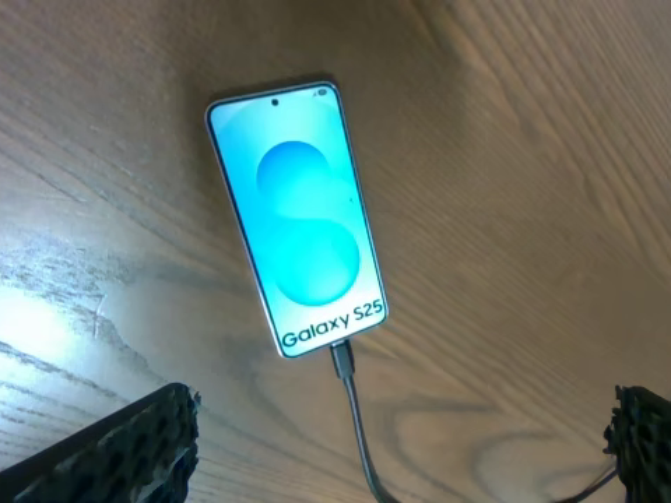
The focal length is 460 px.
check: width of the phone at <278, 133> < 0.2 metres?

yep

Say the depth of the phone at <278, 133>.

about 0.235 metres

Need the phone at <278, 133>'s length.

about 0.145 metres

